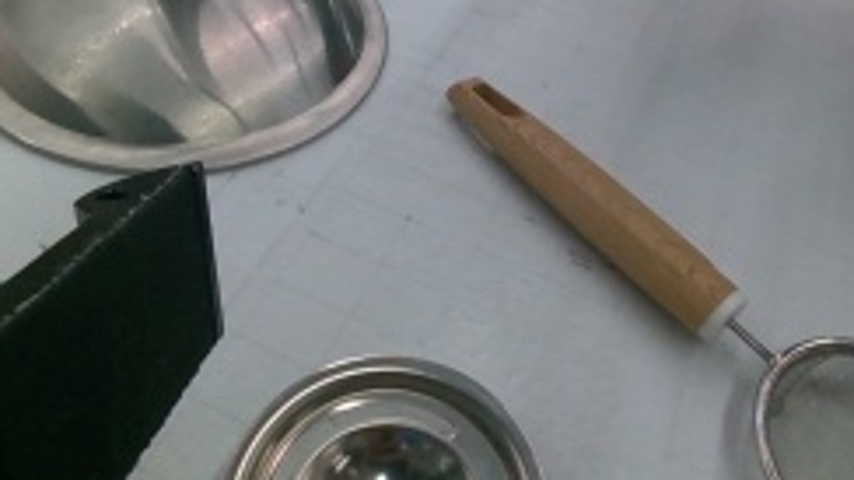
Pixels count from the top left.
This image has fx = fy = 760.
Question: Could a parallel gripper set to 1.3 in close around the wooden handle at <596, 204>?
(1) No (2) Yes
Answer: 2

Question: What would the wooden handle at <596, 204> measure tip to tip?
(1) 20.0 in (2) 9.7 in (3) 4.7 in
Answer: 3

